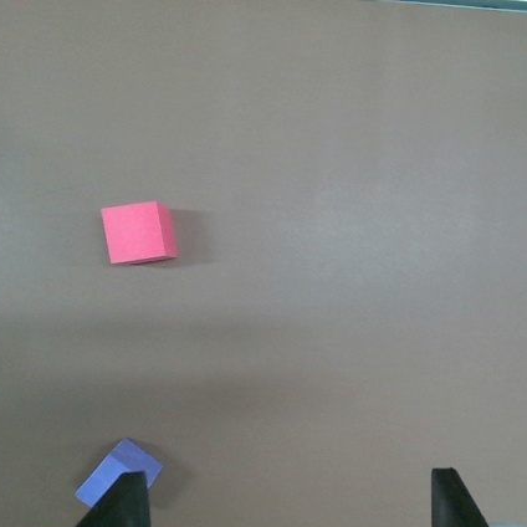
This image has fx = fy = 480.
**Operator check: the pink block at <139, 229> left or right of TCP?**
left

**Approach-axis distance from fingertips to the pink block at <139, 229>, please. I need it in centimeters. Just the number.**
36.4

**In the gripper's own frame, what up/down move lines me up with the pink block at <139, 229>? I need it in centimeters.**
up by 9.4

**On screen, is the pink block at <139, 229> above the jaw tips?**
yes

